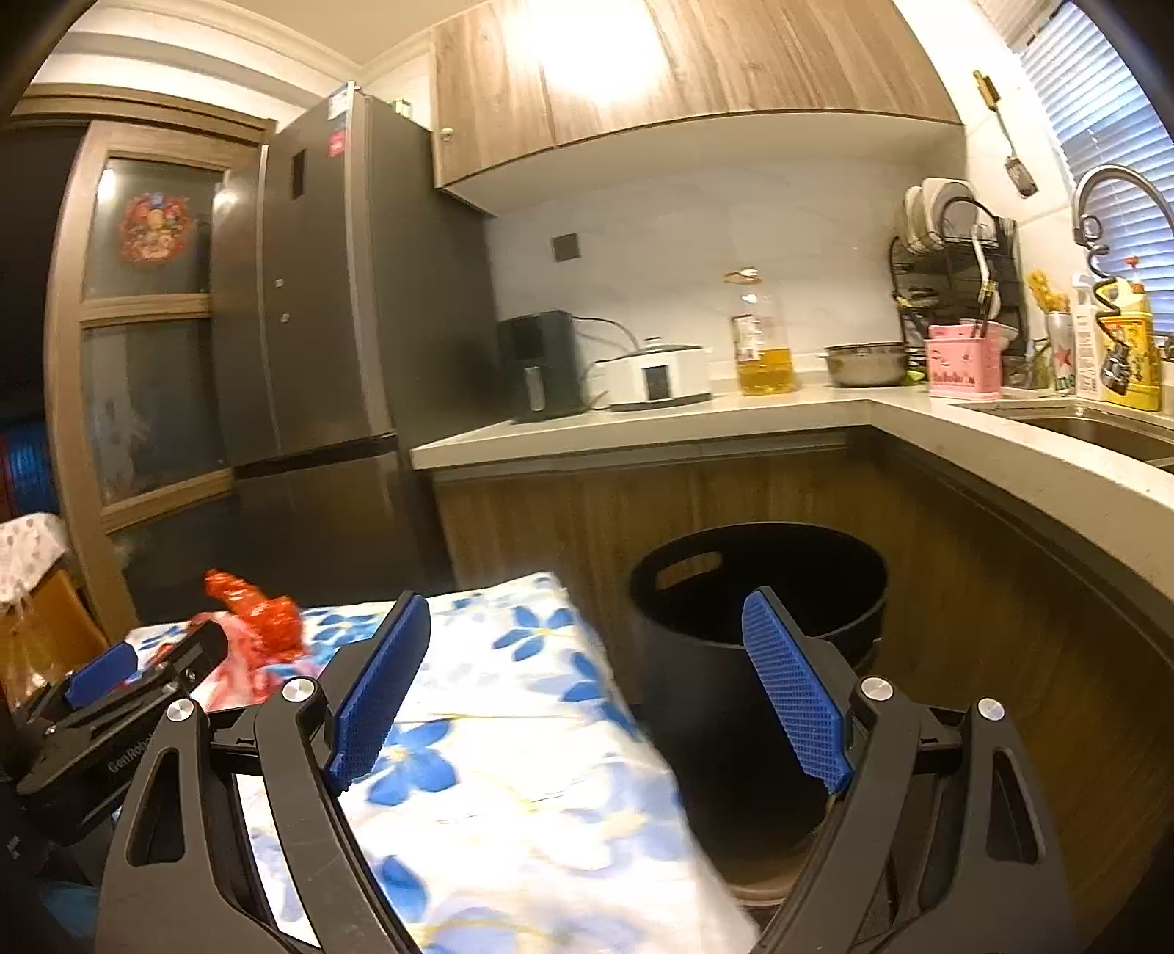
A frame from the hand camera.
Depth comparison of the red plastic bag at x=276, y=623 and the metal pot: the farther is the metal pot.
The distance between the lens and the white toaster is 42 in.
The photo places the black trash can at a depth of 11 in.
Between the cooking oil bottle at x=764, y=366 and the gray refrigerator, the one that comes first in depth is the gray refrigerator.
